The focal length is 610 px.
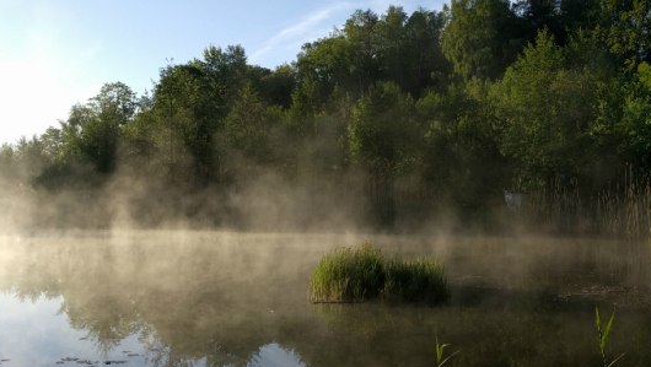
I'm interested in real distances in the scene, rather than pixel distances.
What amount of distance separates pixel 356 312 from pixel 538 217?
13239 millimetres

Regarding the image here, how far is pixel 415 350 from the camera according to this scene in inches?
291

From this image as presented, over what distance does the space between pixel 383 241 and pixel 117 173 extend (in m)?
20.5

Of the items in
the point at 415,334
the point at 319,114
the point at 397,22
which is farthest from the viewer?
the point at 397,22

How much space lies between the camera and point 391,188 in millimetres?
26388

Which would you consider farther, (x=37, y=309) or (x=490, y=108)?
(x=490, y=108)

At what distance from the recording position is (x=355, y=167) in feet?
89.2

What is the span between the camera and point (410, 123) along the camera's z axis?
26.4 metres

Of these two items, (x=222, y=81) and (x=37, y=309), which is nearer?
(x=37, y=309)

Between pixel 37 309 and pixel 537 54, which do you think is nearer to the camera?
pixel 37 309

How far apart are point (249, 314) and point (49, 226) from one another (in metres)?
24.1

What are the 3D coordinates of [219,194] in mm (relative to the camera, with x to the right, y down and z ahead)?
(-5185, 546, 30517)

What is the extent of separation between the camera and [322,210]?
27.3 m

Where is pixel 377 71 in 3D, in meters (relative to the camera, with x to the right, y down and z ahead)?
(4.83, -10.27, 56.04)

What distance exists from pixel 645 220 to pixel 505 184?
7897mm

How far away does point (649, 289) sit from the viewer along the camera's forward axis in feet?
33.5

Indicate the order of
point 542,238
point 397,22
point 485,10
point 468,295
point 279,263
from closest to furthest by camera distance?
point 468,295, point 279,263, point 542,238, point 485,10, point 397,22

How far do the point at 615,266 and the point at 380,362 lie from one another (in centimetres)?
807

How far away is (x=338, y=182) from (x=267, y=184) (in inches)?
155

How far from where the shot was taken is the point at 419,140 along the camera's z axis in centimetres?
2607

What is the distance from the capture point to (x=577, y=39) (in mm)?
30795

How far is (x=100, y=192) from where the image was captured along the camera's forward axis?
112 feet

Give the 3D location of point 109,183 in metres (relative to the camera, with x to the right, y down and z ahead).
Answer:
(-11.69, 0.01, 34.29)
